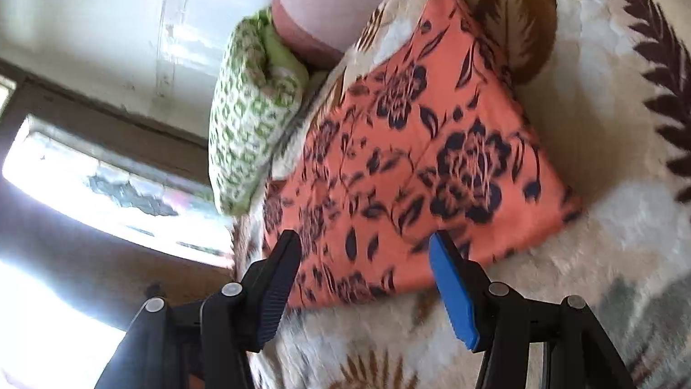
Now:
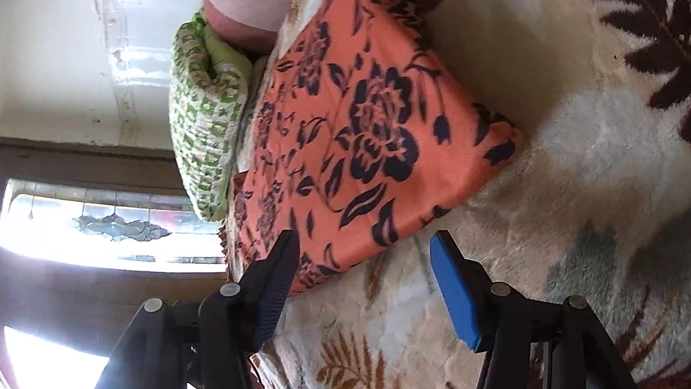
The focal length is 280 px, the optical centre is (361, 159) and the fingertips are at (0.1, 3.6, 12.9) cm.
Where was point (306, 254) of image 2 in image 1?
[360, 273]
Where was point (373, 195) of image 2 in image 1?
[451, 233]
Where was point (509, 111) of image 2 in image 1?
[575, 186]
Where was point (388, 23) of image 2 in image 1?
[500, 92]
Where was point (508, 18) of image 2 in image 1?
[586, 109]
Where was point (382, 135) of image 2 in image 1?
[471, 184]
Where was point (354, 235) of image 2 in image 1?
[421, 265]
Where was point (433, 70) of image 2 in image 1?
[534, 144]
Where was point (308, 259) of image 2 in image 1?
[361, 278]
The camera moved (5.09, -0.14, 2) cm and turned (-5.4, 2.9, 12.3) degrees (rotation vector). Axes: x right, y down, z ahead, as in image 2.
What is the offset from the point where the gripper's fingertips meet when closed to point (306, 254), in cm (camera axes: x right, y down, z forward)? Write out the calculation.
In image 1: (360, 273)
Lens distortion: too large to triangulate
Depth by eye ≈ 21.7 cm
Right of the camera ≈ -4.6 cm
Down from the camera ≈ 7.7 cm
Offset = (right, down, depth) - fingertips = (-4.6, 7.7, 21.7) - (0.1, 3.6, 12.9) = (-4.7, 4.1, 8.8) cm
Between the fingers? no
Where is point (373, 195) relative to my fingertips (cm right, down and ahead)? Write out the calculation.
In image 1: (451, 233)
Lens distortion: too large to triangulate
Depth by eye ≈ 15.6 cm
Right of the camera = (x - centre x) · depth / focal length = (373 - 361) · 15.6 / 280 = 0.7 cm
Down from the camera = (y - centre y) · depth / focal length = (195 - 159) · 15.6 / 280 = 2.0 cm
Offset = (right, down, depth) - fingertips = (0.7, 2.0, 15.6) - (0.1, 3.6, 12.9) = (0.6, -1.6, 2.7) cm
Between the fingers? no
